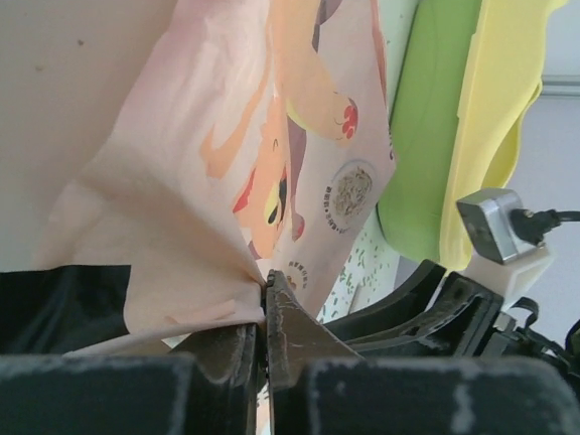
Q1. Compare the depth of the point at (425, 285) and the point at (336, 310); which is closer to the camera?
A1. point at (425, 285)

Q2. Is the camera closer to the point at (576, 42) than to the point at (98, 206)?
A2. No.

Q3. Order the point at (100, 197) and the point at (532, 81) by distance to the camera: which is closest?
A3. point at (100, 197)

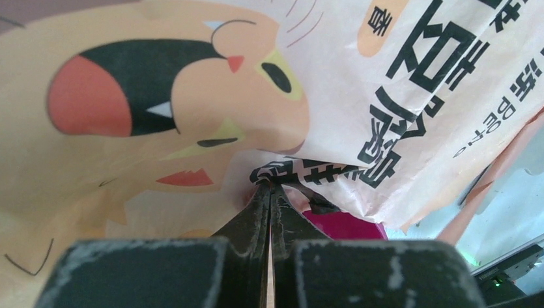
Q4. Compare the depth of the point at (520, 232) and the point at (251, 180); which is closer to the camera?
A4. point at (251, 180)

Q5. Is the camera closer to the point at (522, 169) than to the point at (492, 273)?
A5. Yes.

Q6. Order the point at (294, 181) and the point at (501, 201) by distance to the camera: which is closest?
A6. point at (294, 181)

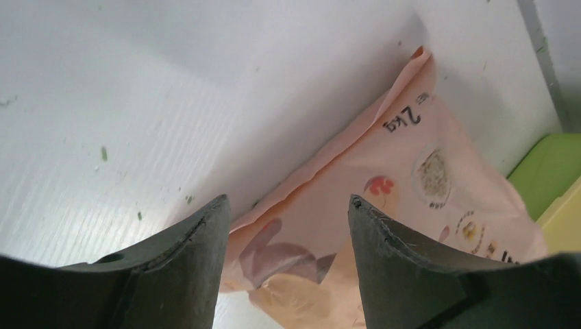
Q7. Compare the depth of the point at (42, 139) and the point at (295, 43); which is closer to the camera?
A7. point at (42, 139)

Q8. Is the camera closer to the point at (508, 193) than to the point at (560, 191)?
A8. Yes.

Q9. Order the point at (22, 42) and the point at (18, 222) by distance to the camera: which is closest?
A9. point at (22, 42)

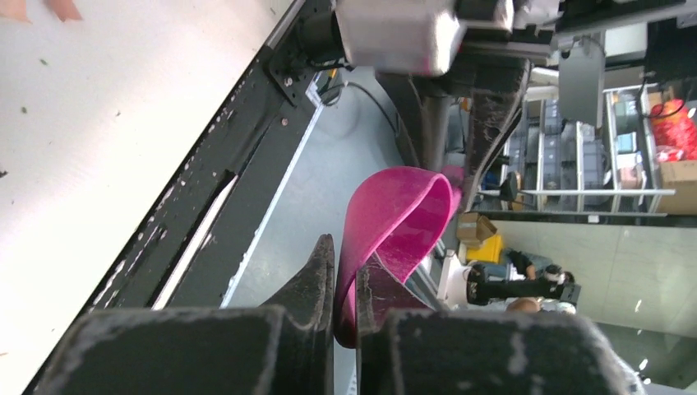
Q10. Compare the depth of the point at (611, 206) and the point at (377, 140); which is closer to the camera?
A10. point at (377, 140)

Q11. Is the camera closer to the point at (601, 65) than to the point at (528, 131)?
A11. Yes.

Q12. Order the point at (379, 165) and the point at (626, 162) by distance to the camera: which is closest?
A12. point at (379, 165)

